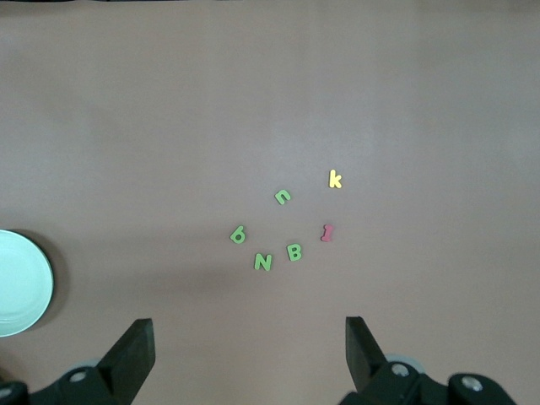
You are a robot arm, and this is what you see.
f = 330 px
* **the point at (36,25) distance to camera:** 0.595 metres
* **the point at (255,89) distance to camera:** 0.616 metres
* **the point at (413,22) distance to camera:** 0.620 metres
* **the point at (289,181) distance to camera:** 0.627 metres
* **the point at (500,69) distance to camera:** 0.631 metres
* **the point at (115,40) distance to camera:** 0.601 metres
* **depth at the point at (32,356):** 0.625 metres
